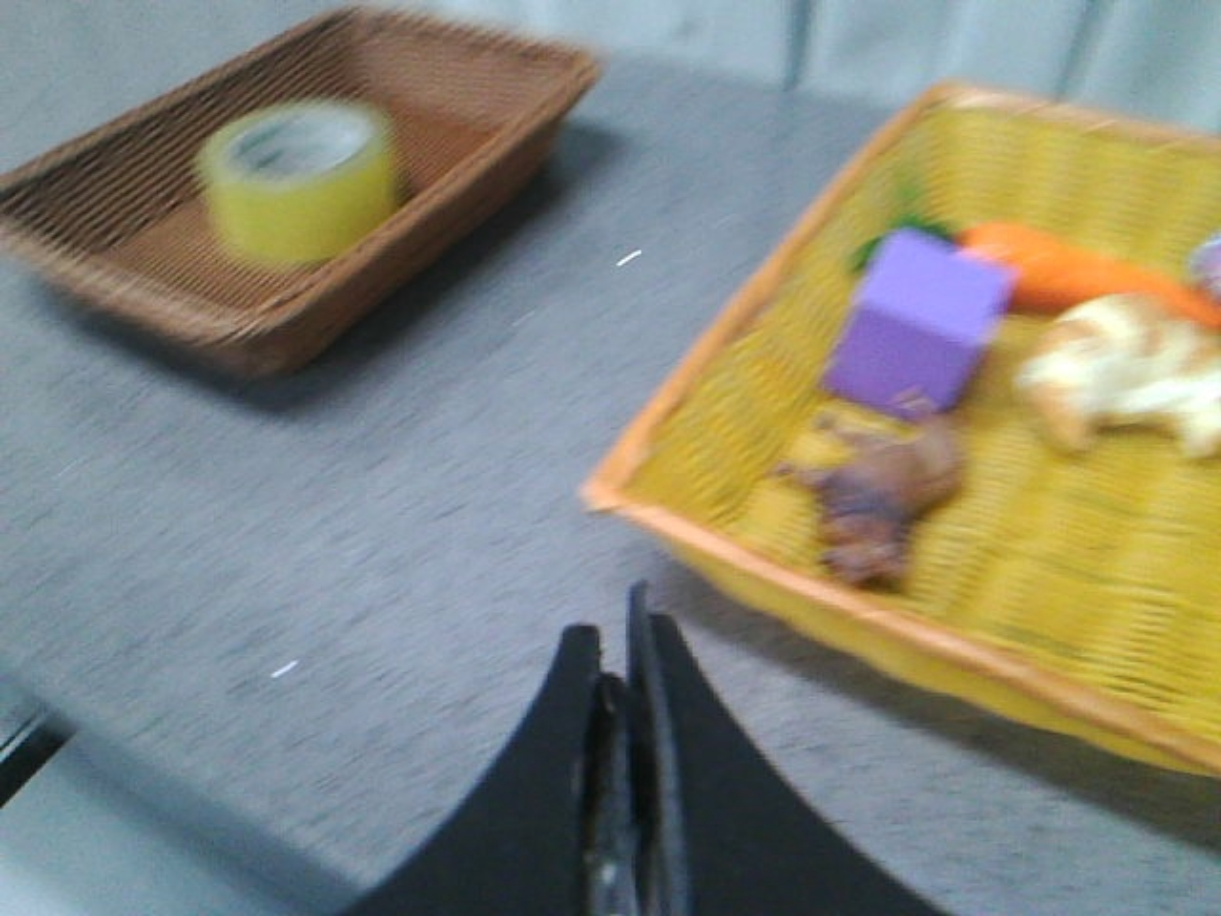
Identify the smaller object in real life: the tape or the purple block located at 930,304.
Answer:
purple block
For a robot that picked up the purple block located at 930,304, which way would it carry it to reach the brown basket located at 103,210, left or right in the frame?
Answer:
left
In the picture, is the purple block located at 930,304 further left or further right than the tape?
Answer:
right
